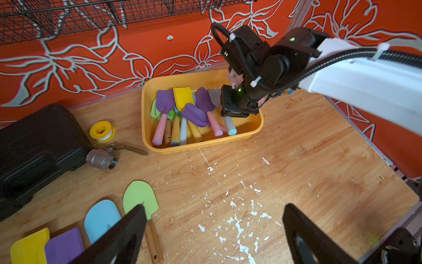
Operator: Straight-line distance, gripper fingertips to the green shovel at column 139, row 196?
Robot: 372 mm
